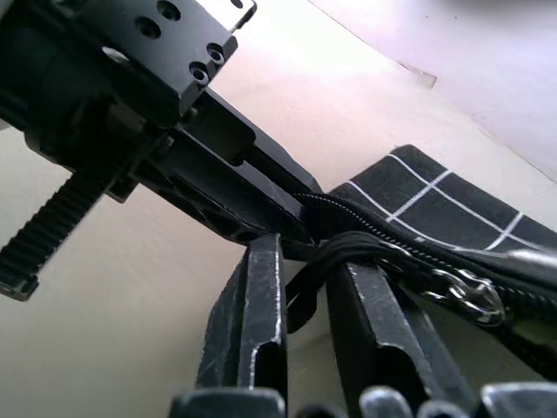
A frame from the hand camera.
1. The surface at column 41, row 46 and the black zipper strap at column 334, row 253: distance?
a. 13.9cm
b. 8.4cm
b
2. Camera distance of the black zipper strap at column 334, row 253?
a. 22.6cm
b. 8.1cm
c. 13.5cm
b
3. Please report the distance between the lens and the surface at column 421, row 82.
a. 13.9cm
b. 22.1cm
b
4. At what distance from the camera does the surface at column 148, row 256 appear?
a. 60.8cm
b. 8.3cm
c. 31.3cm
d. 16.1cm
d
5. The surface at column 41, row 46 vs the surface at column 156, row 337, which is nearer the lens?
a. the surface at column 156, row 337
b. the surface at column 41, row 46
b
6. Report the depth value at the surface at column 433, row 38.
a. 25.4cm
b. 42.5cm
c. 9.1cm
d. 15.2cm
a
